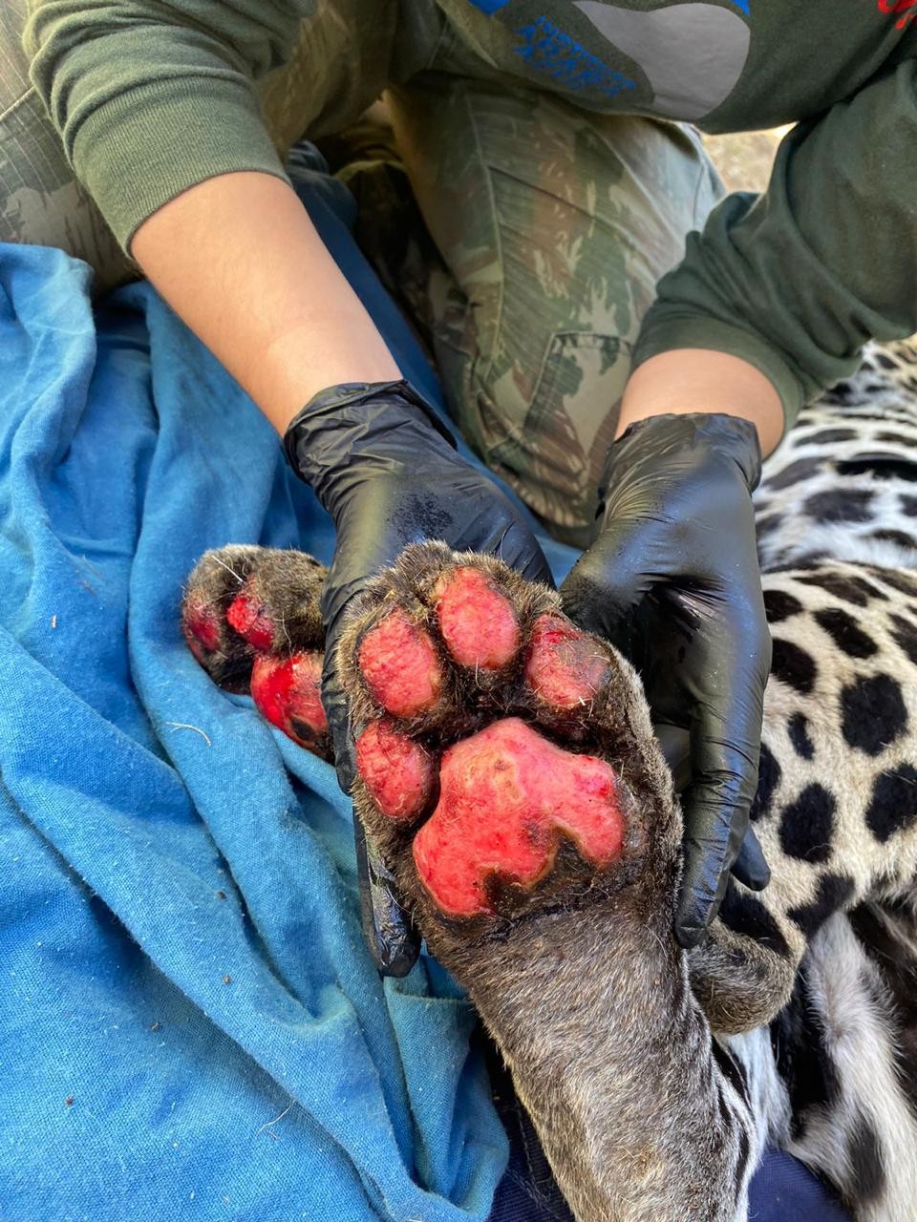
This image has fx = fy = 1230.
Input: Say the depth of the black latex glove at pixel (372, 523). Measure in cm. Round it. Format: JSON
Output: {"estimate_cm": 44}
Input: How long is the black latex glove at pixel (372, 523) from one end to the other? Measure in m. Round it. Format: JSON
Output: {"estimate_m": 0.22}
